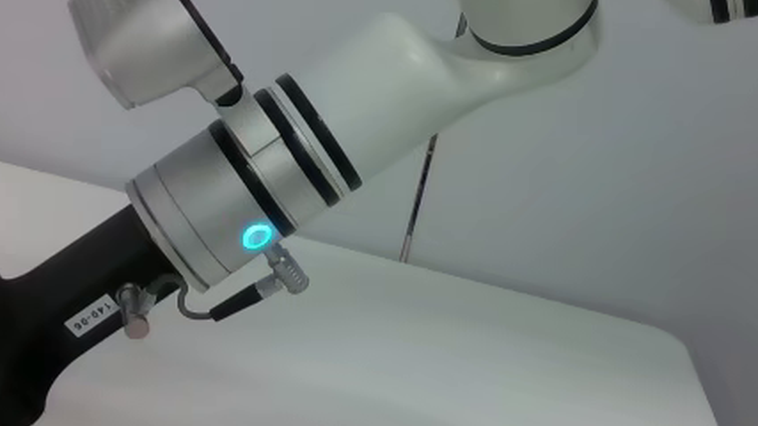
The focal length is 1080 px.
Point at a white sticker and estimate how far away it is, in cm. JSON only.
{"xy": [103, 307], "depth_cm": 42.9}
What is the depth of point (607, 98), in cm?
78.3
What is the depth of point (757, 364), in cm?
82.9
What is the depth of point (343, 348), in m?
0.66
